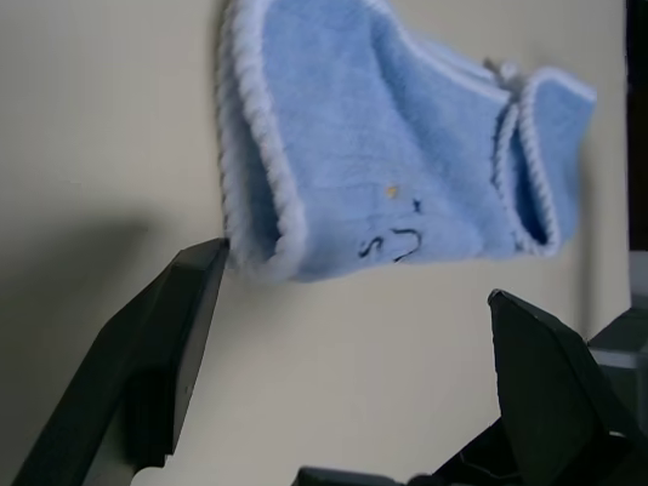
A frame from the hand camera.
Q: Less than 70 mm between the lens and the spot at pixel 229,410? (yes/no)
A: no
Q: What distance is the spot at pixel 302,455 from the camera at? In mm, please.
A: 186 mm
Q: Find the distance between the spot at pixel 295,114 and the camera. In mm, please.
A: 172 mm
